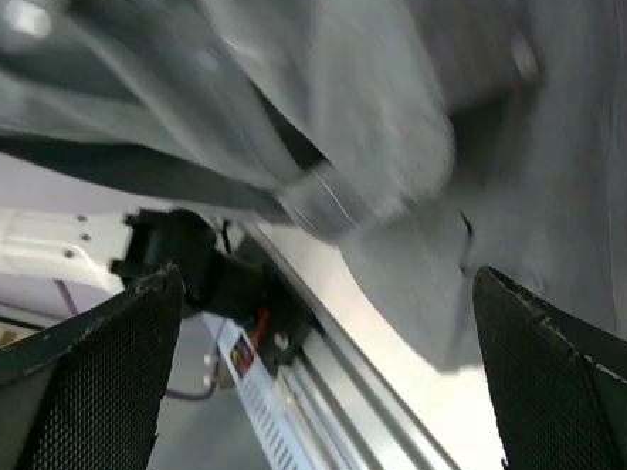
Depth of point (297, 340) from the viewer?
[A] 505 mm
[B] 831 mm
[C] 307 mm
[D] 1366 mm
A
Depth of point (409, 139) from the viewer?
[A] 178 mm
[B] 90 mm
A
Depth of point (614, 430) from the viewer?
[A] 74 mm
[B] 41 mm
A
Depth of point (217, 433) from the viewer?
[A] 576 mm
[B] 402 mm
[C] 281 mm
A
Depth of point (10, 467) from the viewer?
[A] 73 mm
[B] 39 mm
A
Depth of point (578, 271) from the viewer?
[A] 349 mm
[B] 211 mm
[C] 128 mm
B
